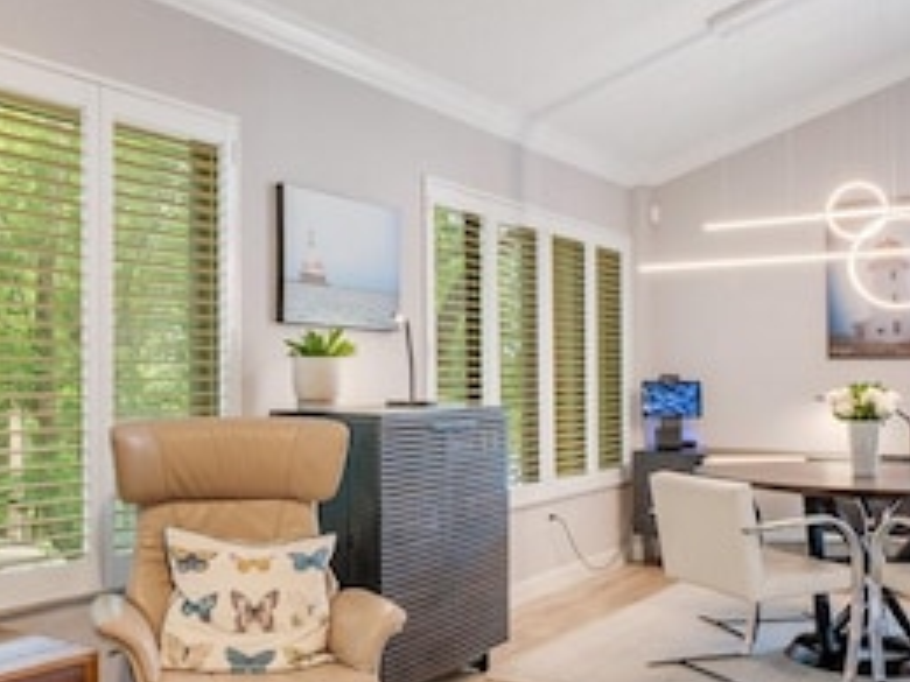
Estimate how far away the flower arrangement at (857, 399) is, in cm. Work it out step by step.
Opposite edges: (824, 400), (901, 400)
Physical span: about 33.7 cm
Span in the image = 901 - 824 = 77 px
Focal length: about 1020 px
Depth = focal length * physical span / span in the image = 1020 * 33.7 / 77 = 446.4 cm
